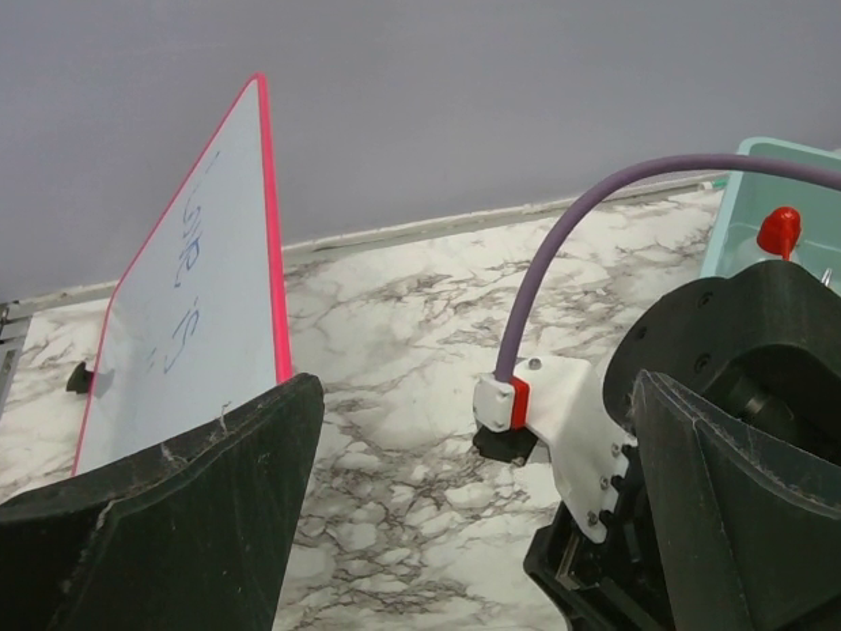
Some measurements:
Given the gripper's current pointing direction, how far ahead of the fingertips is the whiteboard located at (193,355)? About 128 mm
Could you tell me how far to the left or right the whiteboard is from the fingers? Left 184 mm
